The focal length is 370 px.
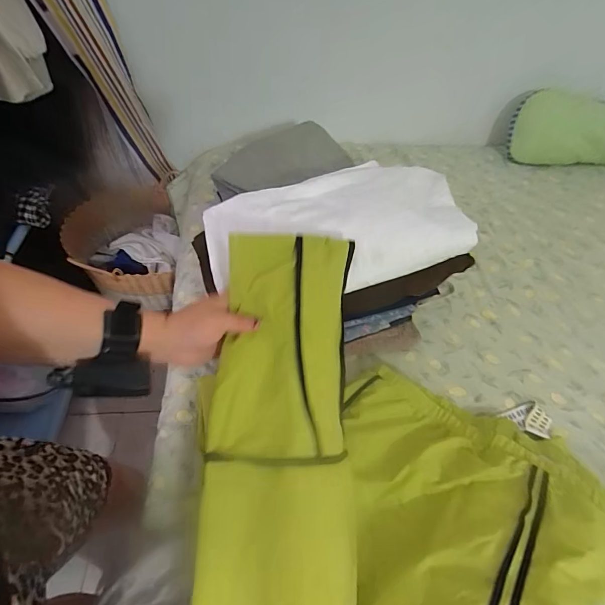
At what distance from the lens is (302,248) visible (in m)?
0.469

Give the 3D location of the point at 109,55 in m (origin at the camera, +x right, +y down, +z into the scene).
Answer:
(-0.427, -0.549, 0.840)

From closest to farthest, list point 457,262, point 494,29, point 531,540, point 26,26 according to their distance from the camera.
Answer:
point 531,540
point 457,262
point 26,26
point 494,29

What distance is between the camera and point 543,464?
0.535 metres

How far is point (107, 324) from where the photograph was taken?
383 mm

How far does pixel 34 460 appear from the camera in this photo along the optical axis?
493mm

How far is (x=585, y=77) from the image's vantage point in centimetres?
91.9

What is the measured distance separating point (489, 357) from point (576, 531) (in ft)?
0.979

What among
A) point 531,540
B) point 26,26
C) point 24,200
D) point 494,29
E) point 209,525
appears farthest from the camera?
point 24,200

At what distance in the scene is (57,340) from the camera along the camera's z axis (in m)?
0.359

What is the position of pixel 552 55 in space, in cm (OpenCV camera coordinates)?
(58.1, -57.4, 86.1)

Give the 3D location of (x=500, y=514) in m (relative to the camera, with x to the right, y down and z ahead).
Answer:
(0.256, 0.274, 0.477)

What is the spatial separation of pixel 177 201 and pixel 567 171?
1117 mm

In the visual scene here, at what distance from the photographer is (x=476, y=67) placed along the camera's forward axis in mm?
885

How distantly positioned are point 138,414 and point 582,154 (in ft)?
4.882

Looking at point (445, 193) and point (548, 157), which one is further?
point (548, 157)

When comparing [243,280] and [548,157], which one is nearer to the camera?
[243,280]

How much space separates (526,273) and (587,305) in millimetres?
126

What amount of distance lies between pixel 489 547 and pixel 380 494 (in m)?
0.141

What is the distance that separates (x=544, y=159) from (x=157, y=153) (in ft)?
3.583

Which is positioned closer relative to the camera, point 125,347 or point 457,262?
point 125,347

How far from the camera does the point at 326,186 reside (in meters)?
0.643

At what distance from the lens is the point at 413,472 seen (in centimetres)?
53.6
